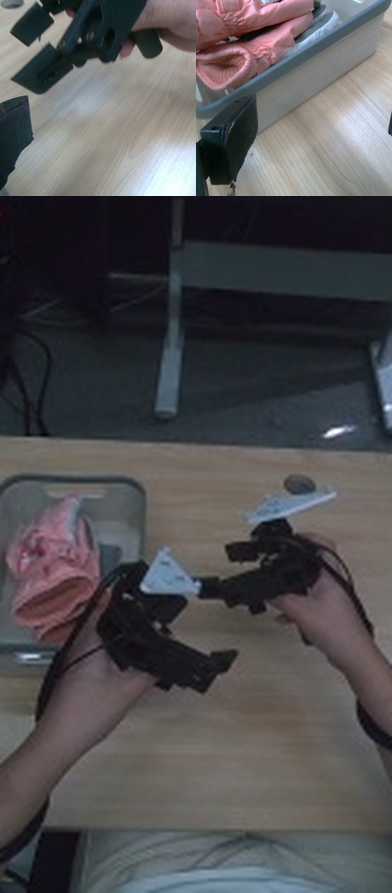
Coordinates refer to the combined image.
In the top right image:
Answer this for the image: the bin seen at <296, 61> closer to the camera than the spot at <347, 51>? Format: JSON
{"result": true}

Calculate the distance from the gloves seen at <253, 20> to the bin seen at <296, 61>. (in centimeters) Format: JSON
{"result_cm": 7.1}

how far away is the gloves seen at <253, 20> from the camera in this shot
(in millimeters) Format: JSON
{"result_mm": 196}

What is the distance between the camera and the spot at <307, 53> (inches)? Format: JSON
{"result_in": 6.8}

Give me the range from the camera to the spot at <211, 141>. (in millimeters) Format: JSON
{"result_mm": 66}

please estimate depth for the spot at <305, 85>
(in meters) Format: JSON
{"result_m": 0.213}

